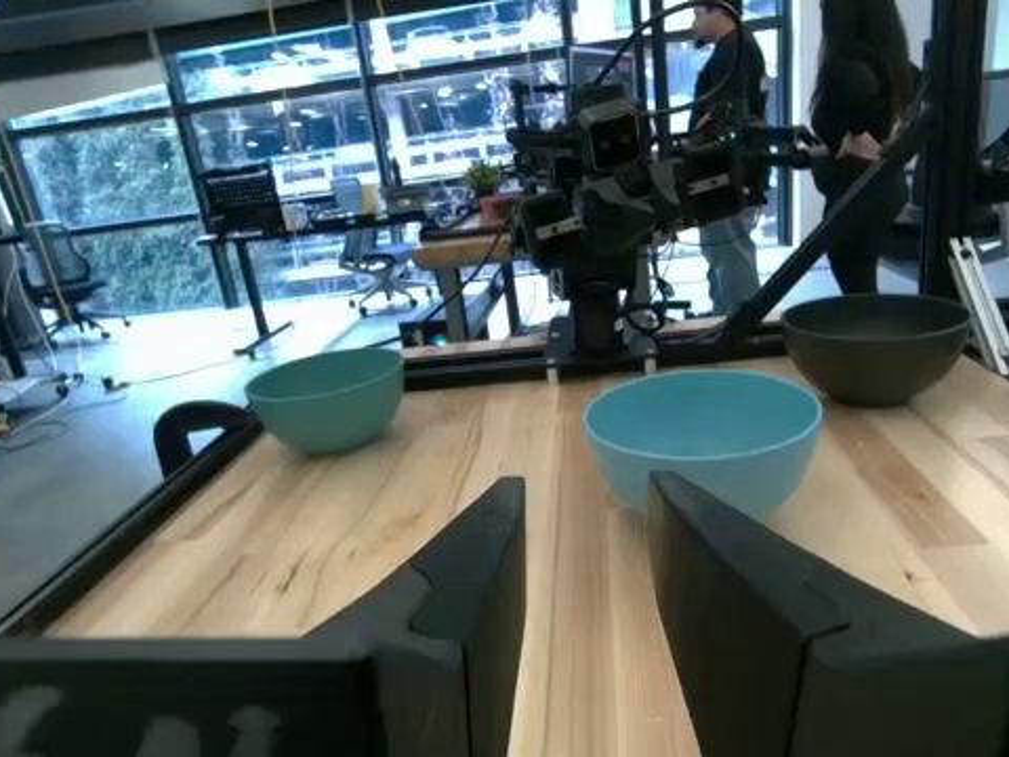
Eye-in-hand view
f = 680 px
<question>Which side, right or left, should the arm veer to deliberately nudge the black top bowl @ [875, 343]?</question>
<answer>Right.</answer>
<question>If the teal bowl @ [324, 400] were pushed directly away from the centre of the photo, which way would it move in the image, left or right?</question>
<answer>Left.</answer>
